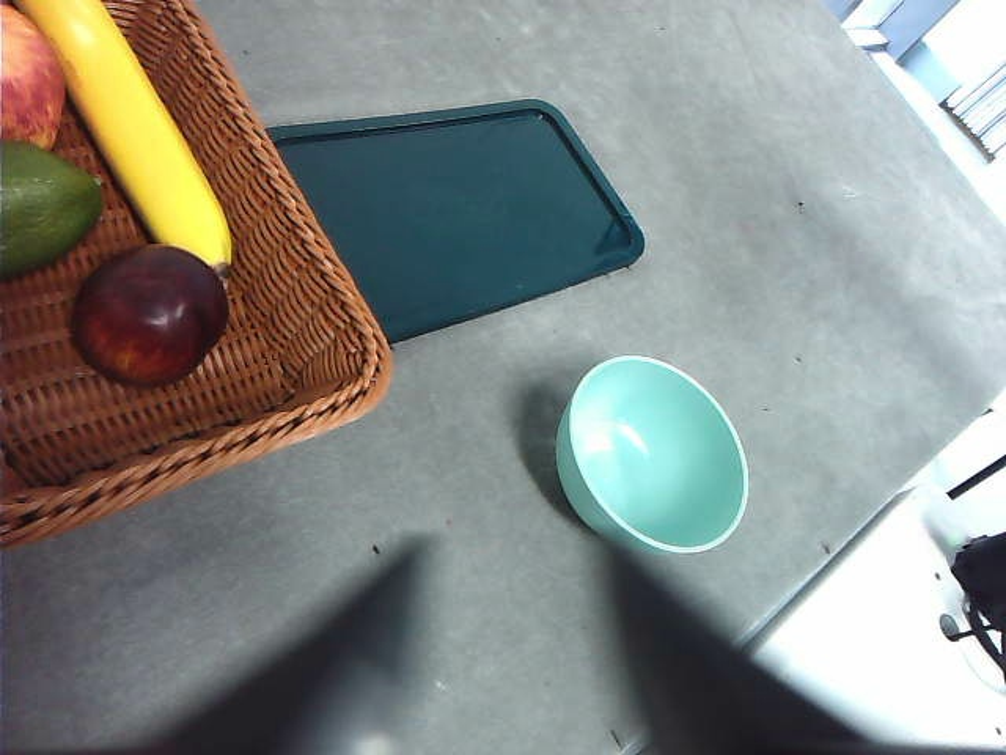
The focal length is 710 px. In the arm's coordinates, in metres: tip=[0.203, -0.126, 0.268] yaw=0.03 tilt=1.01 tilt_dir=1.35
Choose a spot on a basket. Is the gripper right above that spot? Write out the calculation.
Basket: at (301, 337)
Spot straight below the gripper: (312, 747)
Error right in the picture ~ -0.041 m
Error up in the picture ~ 0.184 m
Picture right, in the arm's axes = (cos(yaw), sin(yaw)) = (cos(0.03), sin(0.03)) = (1.000, 0.030)
Picture up, in the arm's axes = (-sin(yaw), cos(yaw)) = (-0.030, 1.000)
Move = error right * picture right + error up * picture up = -0.041 * (1.000, 0.030) + 0.184 * (-0.030, 1.000) = (-0.047, 0.183) m
Target = tip + move = (0.203, -0.126) + (-0.047, 0.183) = (0.156, 0.057) m
Distance to move = sqrt((-0.047)**2 + 0.183**2) = 0.189 m
Lined up (within 0.02 m)? 0.189 >= 0.02, so no
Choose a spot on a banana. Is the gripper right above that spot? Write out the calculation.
Banana: at (134, 132)
Spot straight below the gripper: (312, 747)
Error right in the picture ~ -0.139 m
Error up in the picture ~ 0.262 m
Picture right, in the arm's axes = (cos(yaw), sin(yaw)) = (cos(0.03), sin(0.03)) = (1.000, 0.030)
Picture up, in the arm's axes = (-sin(yaw), cos(yaw)) = (-0.030, 1.000)
Move = error right * picture right + error up * picture up = -0.139 * (1.000, 0.030) + 0.262 * (-0.030, 1.000) = (-0.147, 0.258) m
Target = tip + move = (0.203, -0.126) + (-0.147, 0.258) = (0.056, 0.132) m
Distance to move = sqrt((-0.147)**2 + 0.258**2) = 0.297 m
Lined up (within 0.02 m)? 0.297 >= 0.02, so no
